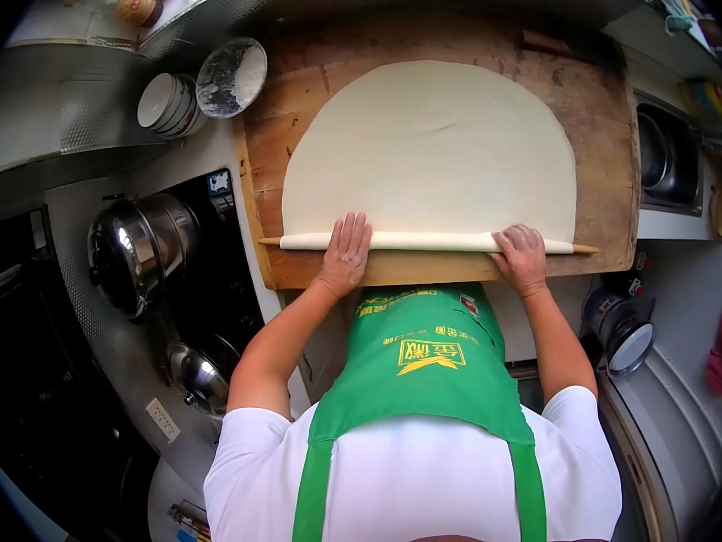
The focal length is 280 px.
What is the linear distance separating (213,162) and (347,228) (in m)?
0.45

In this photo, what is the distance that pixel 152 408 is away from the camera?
724 millimetres

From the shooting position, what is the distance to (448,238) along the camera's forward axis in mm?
538

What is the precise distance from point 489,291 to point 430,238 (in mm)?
1257

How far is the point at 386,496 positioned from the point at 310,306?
1.247 ft

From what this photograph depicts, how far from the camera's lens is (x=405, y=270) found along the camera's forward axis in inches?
23.03

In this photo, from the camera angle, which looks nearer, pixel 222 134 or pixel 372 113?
pixel 372 113

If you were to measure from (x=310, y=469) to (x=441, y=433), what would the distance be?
125 millimetres

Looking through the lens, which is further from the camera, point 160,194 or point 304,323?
point 160,194

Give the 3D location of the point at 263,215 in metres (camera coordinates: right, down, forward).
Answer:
(-0.227, -0.128, 0.614)

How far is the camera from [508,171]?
1.540 ft

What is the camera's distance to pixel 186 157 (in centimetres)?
64.5

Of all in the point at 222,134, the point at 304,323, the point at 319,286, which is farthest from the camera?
the point at 222,134

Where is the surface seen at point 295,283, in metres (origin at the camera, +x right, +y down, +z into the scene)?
(-0.159, 0.030, 0.669)

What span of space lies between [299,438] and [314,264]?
0.42 metres

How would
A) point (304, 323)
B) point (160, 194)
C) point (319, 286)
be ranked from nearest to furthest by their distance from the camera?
point (304, 323), point (319, 286), point (160, 194)

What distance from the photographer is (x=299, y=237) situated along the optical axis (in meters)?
0.58

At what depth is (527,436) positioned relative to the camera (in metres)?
0.20

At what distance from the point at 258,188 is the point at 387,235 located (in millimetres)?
318

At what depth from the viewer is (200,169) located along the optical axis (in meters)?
0.66

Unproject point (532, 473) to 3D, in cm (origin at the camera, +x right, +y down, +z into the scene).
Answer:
(14.9, 17.9, 16.0)

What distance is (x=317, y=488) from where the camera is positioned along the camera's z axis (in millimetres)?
183

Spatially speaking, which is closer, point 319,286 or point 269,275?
point 319,286
